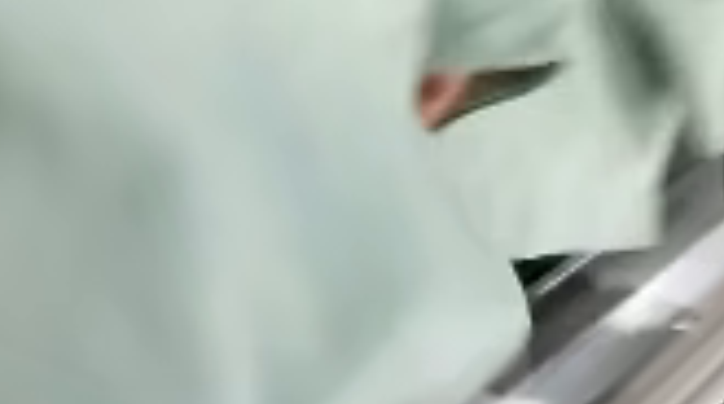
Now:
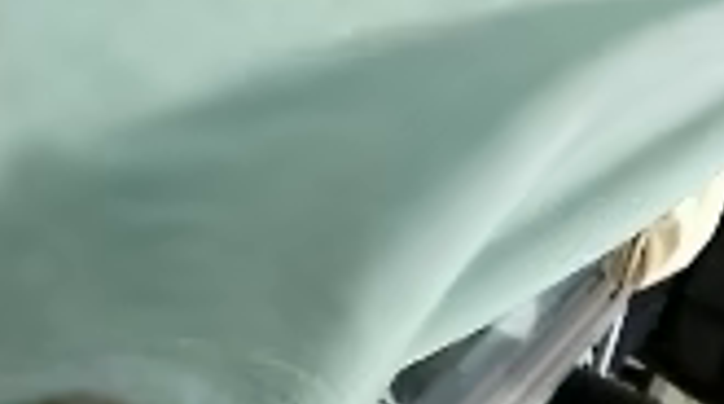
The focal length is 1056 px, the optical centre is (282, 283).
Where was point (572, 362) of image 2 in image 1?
out of view
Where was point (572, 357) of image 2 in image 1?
out of view
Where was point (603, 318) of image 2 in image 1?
out of view
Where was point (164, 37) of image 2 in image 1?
out of view
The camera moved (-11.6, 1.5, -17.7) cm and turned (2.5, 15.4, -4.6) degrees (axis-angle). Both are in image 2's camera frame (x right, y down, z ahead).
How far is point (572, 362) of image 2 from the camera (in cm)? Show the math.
Same point in image 1: out of view, so can't triangulate
Estimated depth ≈ 80.3 cm
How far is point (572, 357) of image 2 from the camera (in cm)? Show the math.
Same point in image 1: out of view, so can't triangulate
Estimated depth ≈ 80.9 cm
